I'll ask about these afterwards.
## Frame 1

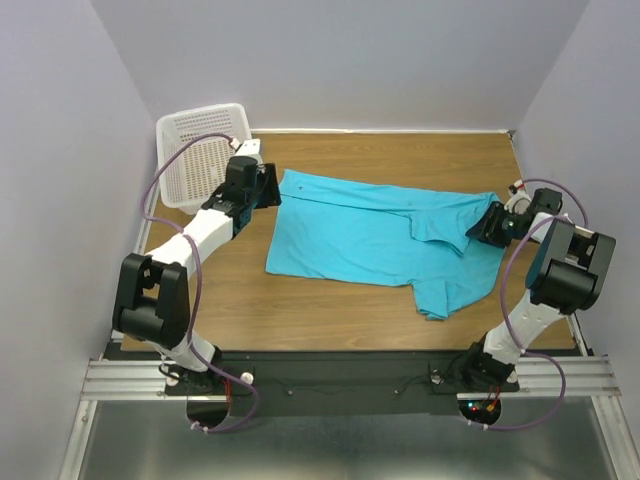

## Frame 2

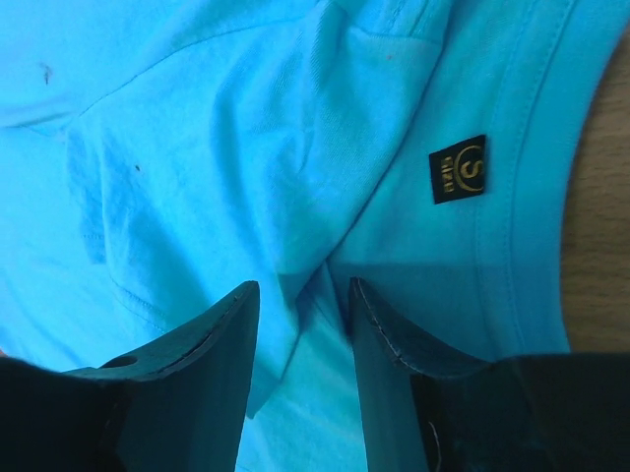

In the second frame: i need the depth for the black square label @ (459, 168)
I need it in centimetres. 11.3
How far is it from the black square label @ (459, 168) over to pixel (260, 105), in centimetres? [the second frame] 7.4
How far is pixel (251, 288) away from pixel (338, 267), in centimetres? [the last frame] 3.7
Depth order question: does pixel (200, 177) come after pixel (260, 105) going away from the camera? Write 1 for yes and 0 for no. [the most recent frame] 1
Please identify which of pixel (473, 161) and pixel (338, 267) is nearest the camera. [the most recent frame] pixel (473, 161)
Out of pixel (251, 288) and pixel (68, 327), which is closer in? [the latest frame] pixel (251, 288)
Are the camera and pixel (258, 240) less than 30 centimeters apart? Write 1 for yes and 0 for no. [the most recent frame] 1
